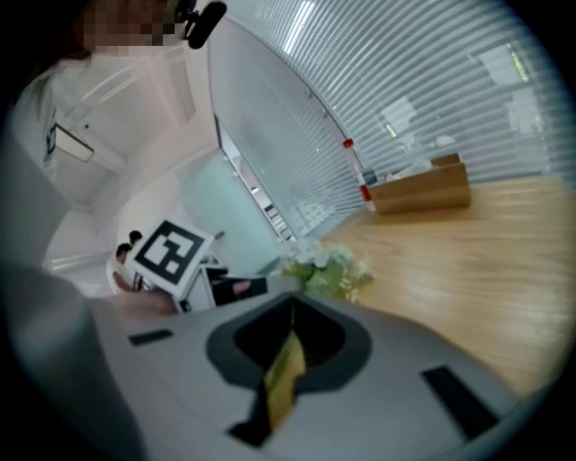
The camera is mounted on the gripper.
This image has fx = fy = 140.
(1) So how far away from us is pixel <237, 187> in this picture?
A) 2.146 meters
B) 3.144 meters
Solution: A)
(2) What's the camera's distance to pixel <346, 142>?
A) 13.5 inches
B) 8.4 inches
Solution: A)
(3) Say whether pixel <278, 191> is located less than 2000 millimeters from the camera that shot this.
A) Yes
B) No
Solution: A)
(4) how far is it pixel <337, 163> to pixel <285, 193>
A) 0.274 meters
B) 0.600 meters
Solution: B)
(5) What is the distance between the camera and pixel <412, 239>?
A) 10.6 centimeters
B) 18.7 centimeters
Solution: B)
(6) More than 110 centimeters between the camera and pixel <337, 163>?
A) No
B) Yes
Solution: A)
